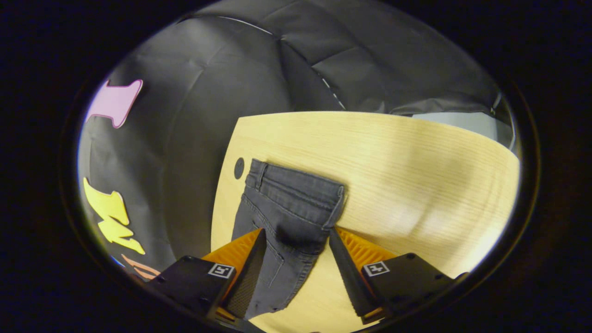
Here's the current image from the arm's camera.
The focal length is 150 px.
Going straight from pixel column 385, row 157 to the waistband located at column 296, row 182 covers 9.8 centimetres.
Pixel column 336, row 175 and pixel column 376, row 69 sit about 71.0 centimetres from each other.
Between pixel column 376, row 69 and the waistband located at column 296, row 182, the one lying at greater depth is pixel column 376, row 69.
The distance between the lens and pixel column 347, row 102 is 75.6 centimetres.
Judging by eye, pixel column 336, row 175 is 14.3 centimetres from the camera.
The range from the camera to pixel column 323, row 131 is 16.5 centimetres.
Seen from the camera, pixel column 174, row 218 lies at a depth of 34.6 centimetres.
Going straight from pixel column 347, row 102 to pixel column 257, row 79 covers 55.5 centimetres.
